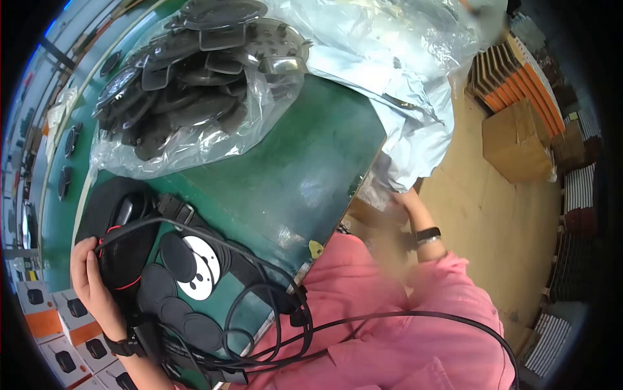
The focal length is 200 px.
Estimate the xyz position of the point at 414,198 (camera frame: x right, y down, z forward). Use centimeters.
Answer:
(23.8, 0.0, 38.7)

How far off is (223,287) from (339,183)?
173mm

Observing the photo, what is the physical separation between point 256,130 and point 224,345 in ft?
0.776

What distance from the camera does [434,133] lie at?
0.282 m

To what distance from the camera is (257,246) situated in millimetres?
203

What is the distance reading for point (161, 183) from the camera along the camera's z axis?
0.675 feet

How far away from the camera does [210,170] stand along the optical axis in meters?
0.213

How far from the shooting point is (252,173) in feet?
0.701

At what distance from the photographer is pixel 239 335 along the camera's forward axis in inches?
6.54

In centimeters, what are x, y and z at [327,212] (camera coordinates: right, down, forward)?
(2.5, 1.4, 20.9)

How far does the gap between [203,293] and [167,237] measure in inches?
2.95

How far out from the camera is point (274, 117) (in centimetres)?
21.4

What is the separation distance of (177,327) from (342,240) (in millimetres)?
329

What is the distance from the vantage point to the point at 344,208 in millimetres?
211

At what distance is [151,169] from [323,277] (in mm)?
325

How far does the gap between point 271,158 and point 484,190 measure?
5.040ft

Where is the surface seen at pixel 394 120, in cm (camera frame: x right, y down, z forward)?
(11.4, -9.9, 22.2)

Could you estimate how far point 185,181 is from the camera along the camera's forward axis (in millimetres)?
210
